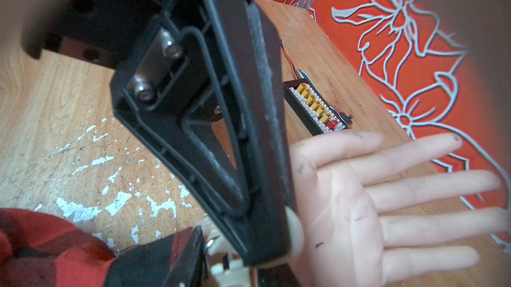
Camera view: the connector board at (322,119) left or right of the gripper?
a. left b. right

b

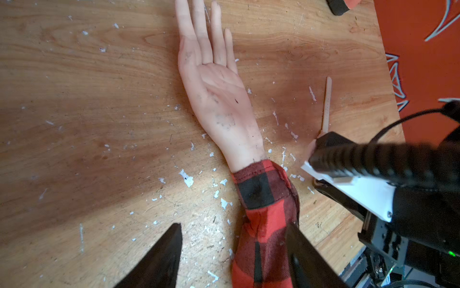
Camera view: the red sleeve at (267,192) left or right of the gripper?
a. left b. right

b

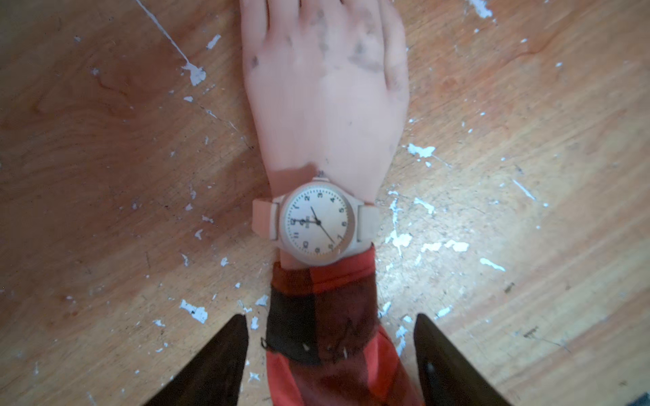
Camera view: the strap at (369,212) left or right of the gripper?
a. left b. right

b

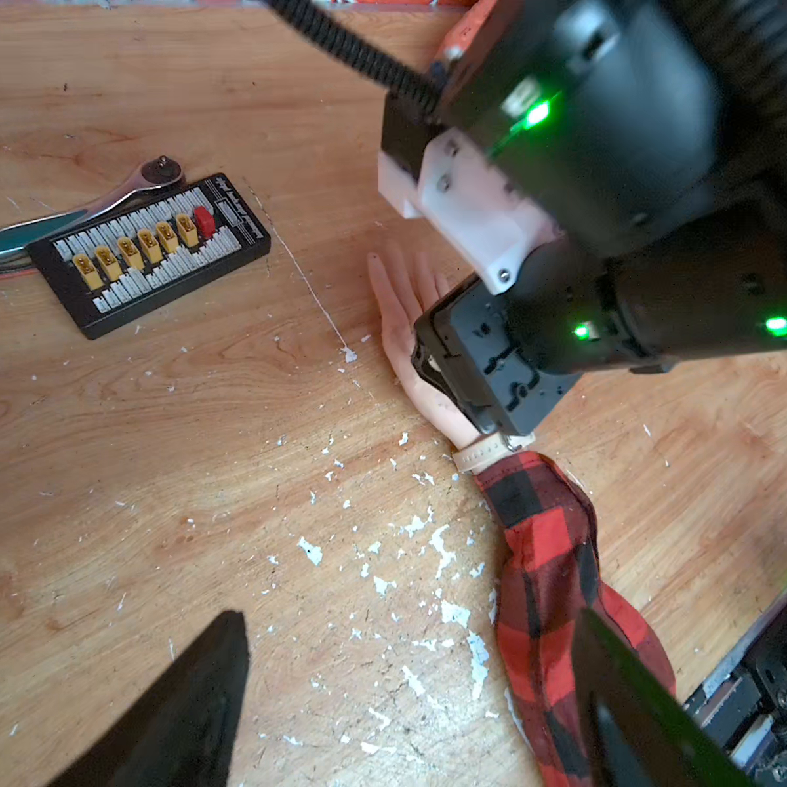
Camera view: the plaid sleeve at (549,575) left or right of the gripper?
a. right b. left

a

